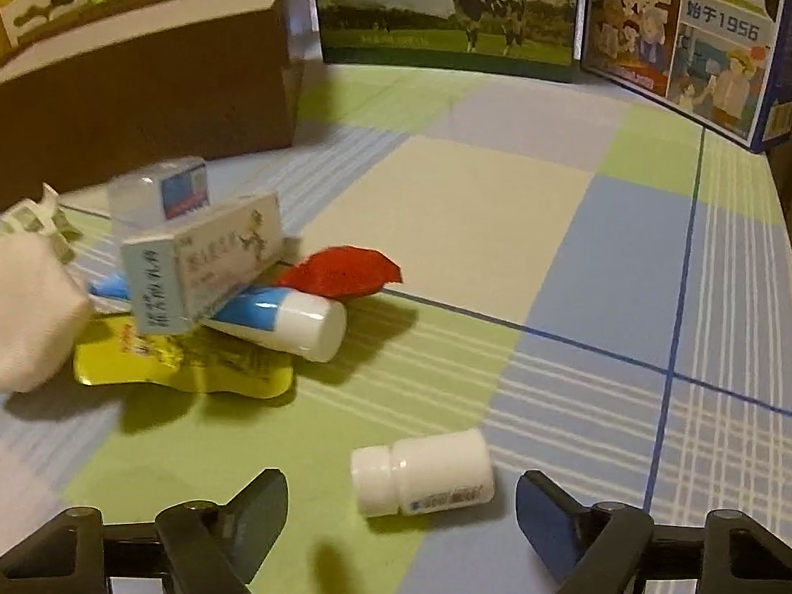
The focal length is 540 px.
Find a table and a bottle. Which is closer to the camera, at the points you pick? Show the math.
Table: at (546, 230), depth ≈ 30.8 cm
Bottle: at (425, 474), depth ≈ 17.8 cm
Compare the depths: 17.8 < 30.8
Closer to the camera: bottle
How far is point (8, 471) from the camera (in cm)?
20.5
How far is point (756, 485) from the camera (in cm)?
18.8
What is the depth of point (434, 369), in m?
0.240
